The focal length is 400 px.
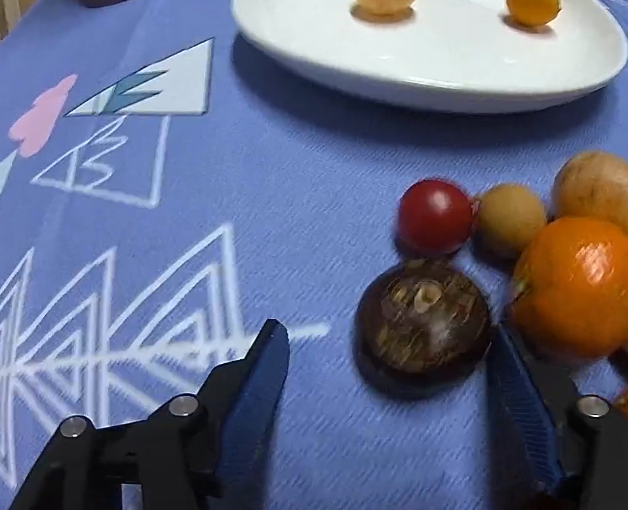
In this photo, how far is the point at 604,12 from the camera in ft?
0.62

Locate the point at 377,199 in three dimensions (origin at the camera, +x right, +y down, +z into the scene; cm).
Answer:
(2.6, -2.2, 16.0)

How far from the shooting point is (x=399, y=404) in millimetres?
116

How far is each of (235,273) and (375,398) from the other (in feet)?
0.22

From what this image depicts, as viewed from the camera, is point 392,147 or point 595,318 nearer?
point 595,318

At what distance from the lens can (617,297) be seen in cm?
8.6

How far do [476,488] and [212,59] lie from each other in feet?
0.86

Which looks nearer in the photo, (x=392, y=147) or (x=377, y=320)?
(x=377, y=320)

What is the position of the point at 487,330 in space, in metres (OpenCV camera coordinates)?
(0.048, 0.022, 0.106)

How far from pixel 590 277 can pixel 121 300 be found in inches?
6.27

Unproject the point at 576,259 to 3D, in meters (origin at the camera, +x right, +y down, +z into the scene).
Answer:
(0.070, 0.002, 0.093)

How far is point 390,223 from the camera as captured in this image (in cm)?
15.3

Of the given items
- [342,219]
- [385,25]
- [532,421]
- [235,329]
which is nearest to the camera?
[532,421]

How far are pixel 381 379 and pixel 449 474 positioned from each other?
0.04 metres

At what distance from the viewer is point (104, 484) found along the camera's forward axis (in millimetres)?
66

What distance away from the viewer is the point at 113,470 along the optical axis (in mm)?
68

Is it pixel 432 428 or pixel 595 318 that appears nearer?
pixel 595 318

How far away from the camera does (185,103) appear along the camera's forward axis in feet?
0.68

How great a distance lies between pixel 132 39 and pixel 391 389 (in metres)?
0.32

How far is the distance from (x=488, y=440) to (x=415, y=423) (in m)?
0.02

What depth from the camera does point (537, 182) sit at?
15.7cm

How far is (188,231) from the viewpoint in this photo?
160 mm

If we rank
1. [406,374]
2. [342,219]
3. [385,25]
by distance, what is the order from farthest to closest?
[385,25], [342,219], [406,374]
